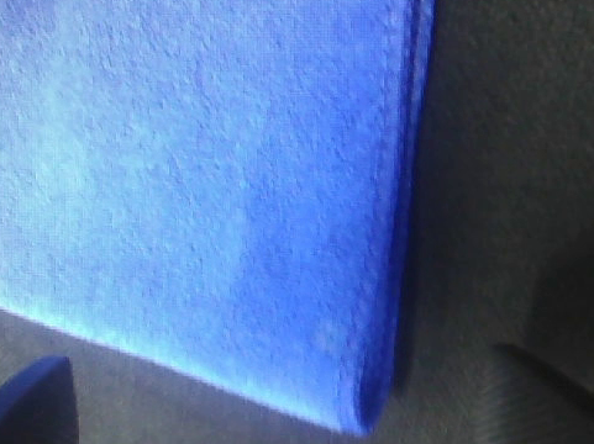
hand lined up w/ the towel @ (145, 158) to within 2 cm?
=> no
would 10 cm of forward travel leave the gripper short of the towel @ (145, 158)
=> no
